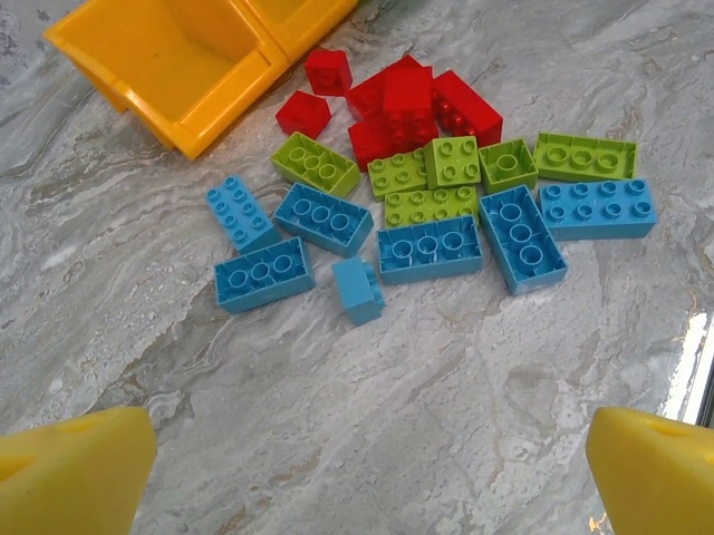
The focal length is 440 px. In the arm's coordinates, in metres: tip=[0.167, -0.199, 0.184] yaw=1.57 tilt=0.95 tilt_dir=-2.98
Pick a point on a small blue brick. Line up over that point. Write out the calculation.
Small blue brick: pixel (435, 250)
Where the gripper would land: (436, 473)
Offset right in the picture ≈ 0.011 m
Offset up in the picture ≈ 0.127 m
Picture right, in the arm's axes = (cos(yaw), sin(yaw)) = (cos(1.57), sin(1.57)) = (0.001, 1.000)
Picture up, in the arm's axes = (-sin(yaw), cos(yaw)) = (-1.000, 0.001)
Move = offset right · picture right + offset up · picture up = 0.011 · (0.001, 1.000) + 0.127 · (-1.000, 0.001) = (-0.127, 0.011) m
Target = tip + move = (0.167, -0.199) + (-0.127, 0.011) = (0.040, -0.188) m
Length of the move = √((-0.127)² + 0.011²) = 0.127 m
Already lined up (within 0.02 m)? 0.127 ≥ 0.02, so no
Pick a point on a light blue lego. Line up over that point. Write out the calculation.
Light blue lego: pixel (271, 273)
Where the gripper would land: (436, 473)
Offset right in the picture ≈ -0.099 m
Offset up in the picture ≈ 0.123 m
Picture right, in the arm's axes = (cos(yaw), sin(yaw)) = (cos(1.57), sin(1.57)) = (0.001, 1.000)
Picture up, in the arm's axes = (-sin(yaw), cos(yaw)) = (-1.000, 0.001)
Move = offset right · picture right + offset up · picture up = -0.099 · (0.001, 1.000) + 0.123 · (-1.000, 0.001) = (-0.123, -0.099) m
Target = tip + move = (0.167, -0.199) + (-0.123, -0.099) = (0.044, -0.298) m
Length of the move = √((-0.123)² + (-0.099)²) = 0.158 m
Already lined up (within 0.02 m)? 0.158 ≥ 0.02, so no
